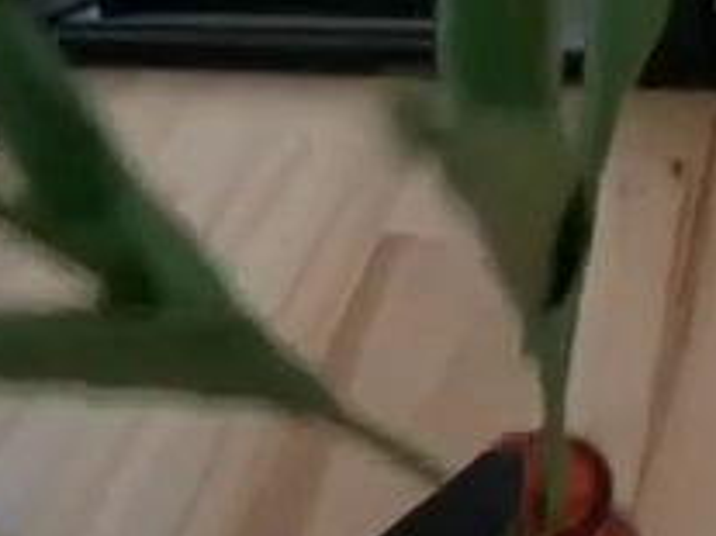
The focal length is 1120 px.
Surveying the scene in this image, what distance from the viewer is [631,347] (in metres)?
0.428

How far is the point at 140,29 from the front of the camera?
2.170 ft

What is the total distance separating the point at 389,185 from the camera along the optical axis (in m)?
0.536

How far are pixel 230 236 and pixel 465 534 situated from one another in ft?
1.510

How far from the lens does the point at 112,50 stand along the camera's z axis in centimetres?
66.3

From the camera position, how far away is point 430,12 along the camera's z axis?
608 millimetres

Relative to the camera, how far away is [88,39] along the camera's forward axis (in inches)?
26.20

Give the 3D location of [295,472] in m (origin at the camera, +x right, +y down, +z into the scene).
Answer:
(-0.021, 0.077, 0.430)

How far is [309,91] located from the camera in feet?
1.995

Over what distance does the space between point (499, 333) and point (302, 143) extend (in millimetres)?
174

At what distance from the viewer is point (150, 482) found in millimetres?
445

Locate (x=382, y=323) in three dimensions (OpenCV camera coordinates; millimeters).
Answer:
(12, 23, 473)

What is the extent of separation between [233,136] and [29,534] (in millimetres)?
233

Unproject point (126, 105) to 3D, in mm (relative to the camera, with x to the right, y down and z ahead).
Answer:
(-119, -86, 640)

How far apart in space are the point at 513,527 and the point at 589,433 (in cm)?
32.7

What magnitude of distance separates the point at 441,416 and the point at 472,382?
0.062ft

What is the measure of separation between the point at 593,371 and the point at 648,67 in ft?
0.606

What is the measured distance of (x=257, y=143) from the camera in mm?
586
